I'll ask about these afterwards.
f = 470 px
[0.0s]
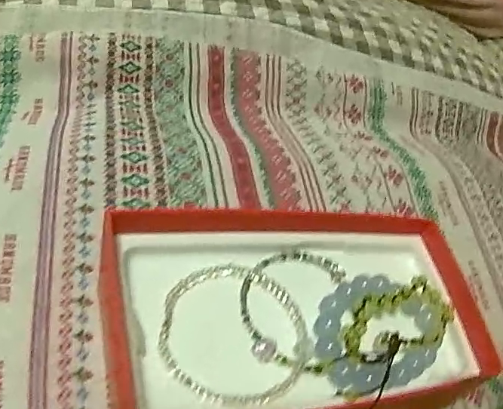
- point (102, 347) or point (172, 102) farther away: point (172, 102)
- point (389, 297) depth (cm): 20.7
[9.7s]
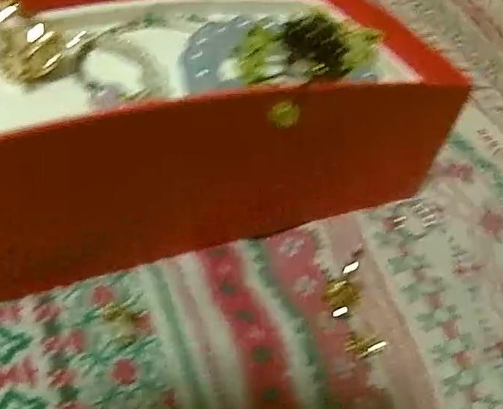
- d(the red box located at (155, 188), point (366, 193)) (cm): 8.1
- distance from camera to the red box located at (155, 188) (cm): 11.0
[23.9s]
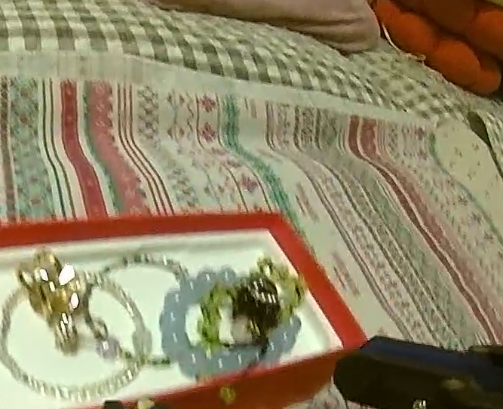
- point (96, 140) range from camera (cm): 35.0
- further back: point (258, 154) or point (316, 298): point (258, 154)
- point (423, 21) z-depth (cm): 89.9
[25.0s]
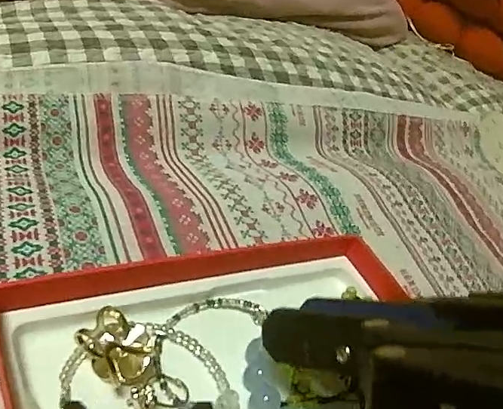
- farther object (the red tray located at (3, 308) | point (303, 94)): point (303, 94)
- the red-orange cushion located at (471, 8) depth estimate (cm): 81.6
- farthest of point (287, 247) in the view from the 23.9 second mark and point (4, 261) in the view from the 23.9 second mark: point (287, 247) in the view from the 23.9 second mark
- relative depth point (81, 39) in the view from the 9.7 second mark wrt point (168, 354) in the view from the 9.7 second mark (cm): 2.8
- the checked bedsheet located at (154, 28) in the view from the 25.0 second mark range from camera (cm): 40.9
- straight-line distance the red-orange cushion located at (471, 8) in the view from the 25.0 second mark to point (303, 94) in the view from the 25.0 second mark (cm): 65.1
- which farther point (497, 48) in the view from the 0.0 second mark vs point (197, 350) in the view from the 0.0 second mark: point (497, 48) in the view from the 0.0 second mark
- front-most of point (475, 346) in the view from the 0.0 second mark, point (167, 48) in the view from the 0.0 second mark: point (475, 346) in the view from the 0.0 second mark
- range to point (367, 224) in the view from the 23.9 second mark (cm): 37.9
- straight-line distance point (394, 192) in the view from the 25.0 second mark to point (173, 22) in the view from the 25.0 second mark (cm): 26.0
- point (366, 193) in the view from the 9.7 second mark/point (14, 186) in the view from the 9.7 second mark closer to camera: point (14, 186) in the view from the 9.7 second mark
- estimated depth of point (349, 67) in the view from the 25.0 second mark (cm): 51.6
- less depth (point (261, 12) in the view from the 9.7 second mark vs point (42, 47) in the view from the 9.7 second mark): point (42, 47) in the view from the 9.7 second mark
